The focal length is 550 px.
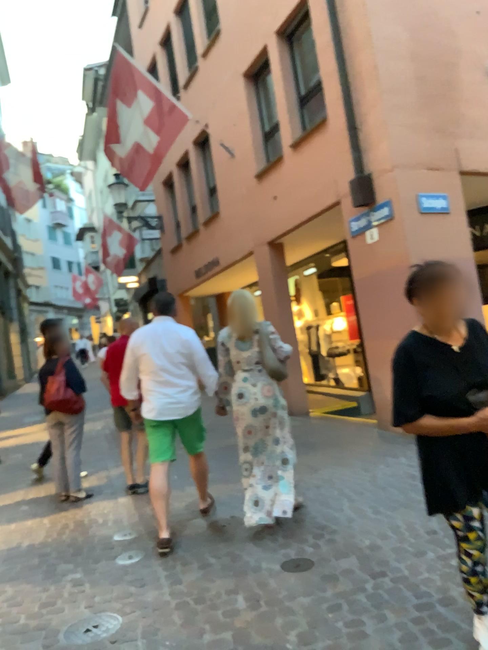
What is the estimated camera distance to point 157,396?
3.93m

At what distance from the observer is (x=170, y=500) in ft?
15.1

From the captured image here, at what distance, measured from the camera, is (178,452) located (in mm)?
4117

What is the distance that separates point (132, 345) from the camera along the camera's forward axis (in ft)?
13.2

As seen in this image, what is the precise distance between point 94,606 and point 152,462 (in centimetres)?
110

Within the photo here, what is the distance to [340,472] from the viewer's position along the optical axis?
15.7 feet

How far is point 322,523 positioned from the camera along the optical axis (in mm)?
3701

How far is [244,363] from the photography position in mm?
3912

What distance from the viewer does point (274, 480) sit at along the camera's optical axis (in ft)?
12.2

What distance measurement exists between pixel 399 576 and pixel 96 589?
1.70m

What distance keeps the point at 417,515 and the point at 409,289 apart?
219 centimetres

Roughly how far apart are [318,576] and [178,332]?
1853 millimetres

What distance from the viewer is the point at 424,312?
79.9 inches

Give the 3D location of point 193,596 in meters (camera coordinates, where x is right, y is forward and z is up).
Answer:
(-0.27, 2.93, -1.49)

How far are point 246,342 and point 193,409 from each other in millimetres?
611

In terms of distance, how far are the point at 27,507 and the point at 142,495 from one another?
100cm

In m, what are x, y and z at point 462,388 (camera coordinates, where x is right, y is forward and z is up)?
(0.78, 1.95, -0.25)

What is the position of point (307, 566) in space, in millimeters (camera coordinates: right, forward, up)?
(366, 3096, -1407)
